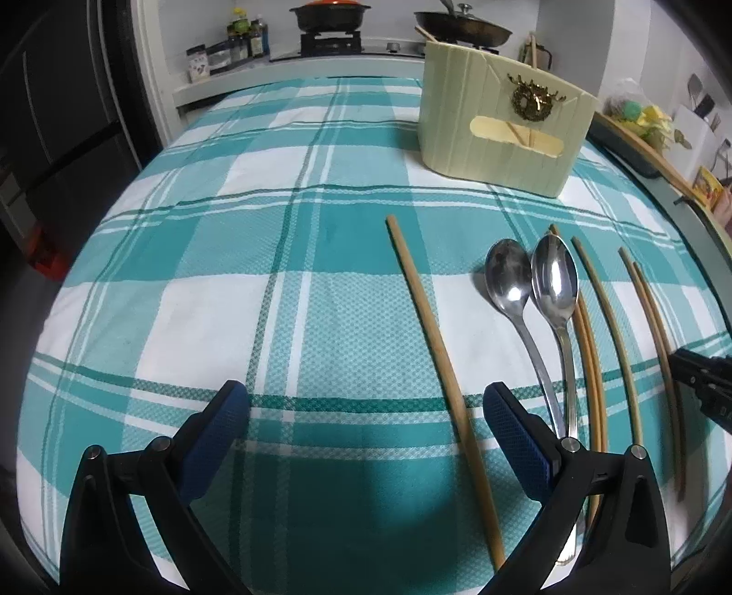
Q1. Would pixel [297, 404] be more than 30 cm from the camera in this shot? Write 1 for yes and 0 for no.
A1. 0

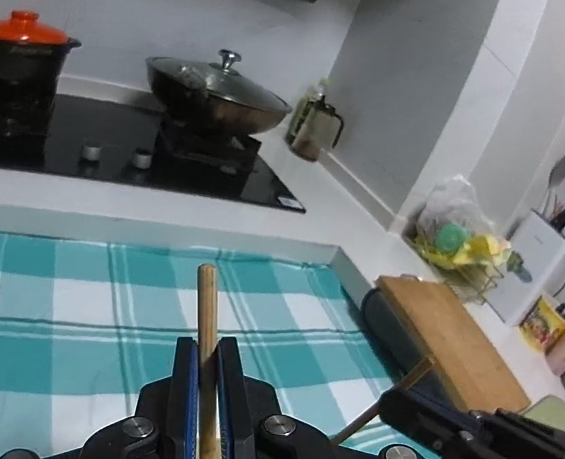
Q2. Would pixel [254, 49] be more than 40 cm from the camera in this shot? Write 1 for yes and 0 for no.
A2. 1

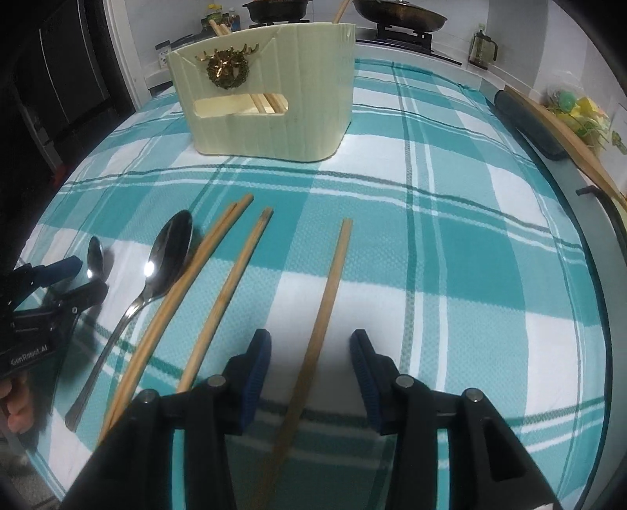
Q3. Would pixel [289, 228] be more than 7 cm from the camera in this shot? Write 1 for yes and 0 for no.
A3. 1

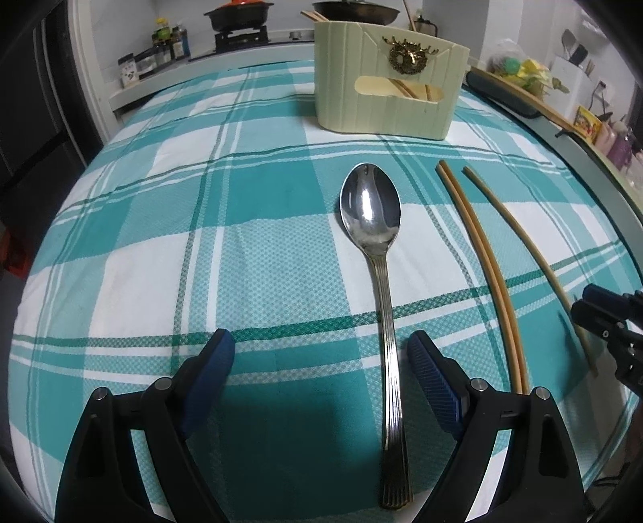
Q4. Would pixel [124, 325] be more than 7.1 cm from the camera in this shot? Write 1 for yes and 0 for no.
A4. 1

